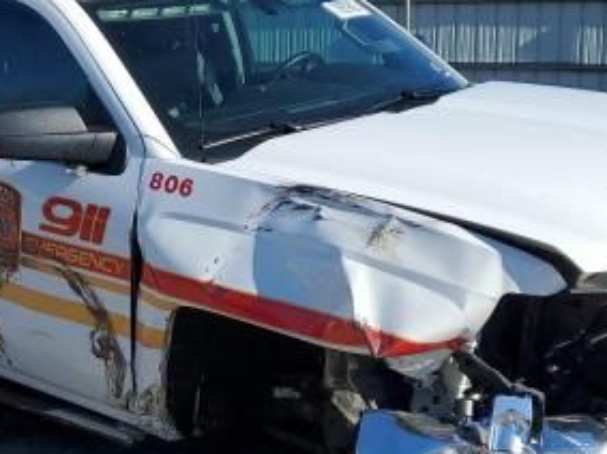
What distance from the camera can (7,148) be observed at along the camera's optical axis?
13.9ft

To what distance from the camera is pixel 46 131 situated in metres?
4.21

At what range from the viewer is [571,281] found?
135 inches

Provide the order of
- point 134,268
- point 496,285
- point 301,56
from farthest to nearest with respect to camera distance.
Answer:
point 301,56
point 134,268
point 496,285

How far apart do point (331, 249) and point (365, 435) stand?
21.0 inches

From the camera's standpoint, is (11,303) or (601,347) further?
(11,303)

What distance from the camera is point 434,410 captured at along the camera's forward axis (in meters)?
3.66

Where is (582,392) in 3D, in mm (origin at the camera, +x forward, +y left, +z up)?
(3627, -777, -465)

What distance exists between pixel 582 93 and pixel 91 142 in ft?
7.51

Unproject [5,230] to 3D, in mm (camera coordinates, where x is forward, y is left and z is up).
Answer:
(4620, 1095, -12)

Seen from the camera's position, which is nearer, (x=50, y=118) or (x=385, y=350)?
(x=385, y=350)

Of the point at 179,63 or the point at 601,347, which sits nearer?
the point at 601,347

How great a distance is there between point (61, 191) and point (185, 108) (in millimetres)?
525

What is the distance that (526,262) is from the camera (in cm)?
347

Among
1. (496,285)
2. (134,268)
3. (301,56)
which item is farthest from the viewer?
(301,56)

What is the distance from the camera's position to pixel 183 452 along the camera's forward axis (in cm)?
516

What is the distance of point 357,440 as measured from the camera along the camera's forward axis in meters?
3.59

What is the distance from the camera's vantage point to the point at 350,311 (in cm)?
359

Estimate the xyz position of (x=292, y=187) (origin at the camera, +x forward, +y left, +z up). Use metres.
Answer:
(3.87, 0.03, 0.12)

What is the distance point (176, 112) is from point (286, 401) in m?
1.06

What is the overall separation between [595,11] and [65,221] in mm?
16552

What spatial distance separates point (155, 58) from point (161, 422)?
51.8 inches

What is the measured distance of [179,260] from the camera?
4036 millimetres
